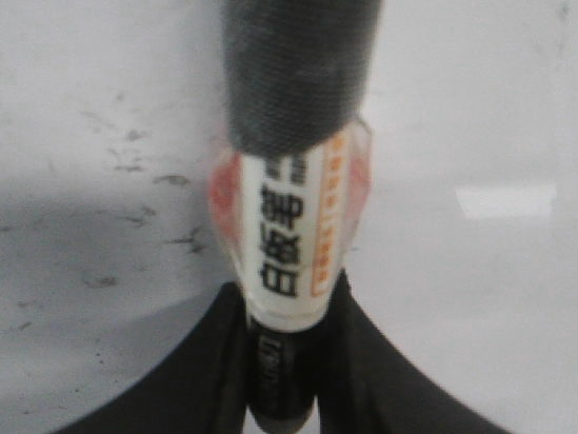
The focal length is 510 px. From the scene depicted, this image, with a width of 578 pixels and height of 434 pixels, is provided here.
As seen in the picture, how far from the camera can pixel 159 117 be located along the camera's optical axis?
0.341ft

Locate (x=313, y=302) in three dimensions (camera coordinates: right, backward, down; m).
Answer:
(0.004, -0.086, 0.014)

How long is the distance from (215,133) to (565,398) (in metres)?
0.14

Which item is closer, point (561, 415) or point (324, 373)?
point (324, 373)

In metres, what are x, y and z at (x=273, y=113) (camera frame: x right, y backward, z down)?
(-0.002, -0.070, -0.014)

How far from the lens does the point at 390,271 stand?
0.420ft

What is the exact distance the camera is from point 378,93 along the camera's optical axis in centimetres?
10.4

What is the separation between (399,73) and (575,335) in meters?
0.10

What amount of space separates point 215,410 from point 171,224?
5.7 cm

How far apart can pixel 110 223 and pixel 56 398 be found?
0.07m

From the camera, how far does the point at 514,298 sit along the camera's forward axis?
13.7 cm

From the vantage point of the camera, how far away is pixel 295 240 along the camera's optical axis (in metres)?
0.08

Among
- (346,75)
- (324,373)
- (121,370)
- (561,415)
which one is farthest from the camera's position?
(561,415)

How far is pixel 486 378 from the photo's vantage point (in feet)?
0.50

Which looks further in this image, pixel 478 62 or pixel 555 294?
pixel 555 294

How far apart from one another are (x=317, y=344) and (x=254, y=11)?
0.196 ft

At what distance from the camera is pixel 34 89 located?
10.0cm

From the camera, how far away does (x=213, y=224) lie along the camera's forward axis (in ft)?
0.39

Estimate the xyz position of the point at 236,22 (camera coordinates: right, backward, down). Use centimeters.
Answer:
(-0.7, -6.8, -2.6)

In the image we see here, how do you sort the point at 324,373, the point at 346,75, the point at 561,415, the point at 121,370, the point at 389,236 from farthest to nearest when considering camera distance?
1. the point at 561,415
2. the point at 121,370
3. the point at 389,236
4. the point at 324,373
5. the point at 346,75

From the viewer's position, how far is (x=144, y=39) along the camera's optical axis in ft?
0.32

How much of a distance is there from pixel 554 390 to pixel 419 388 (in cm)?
10.3
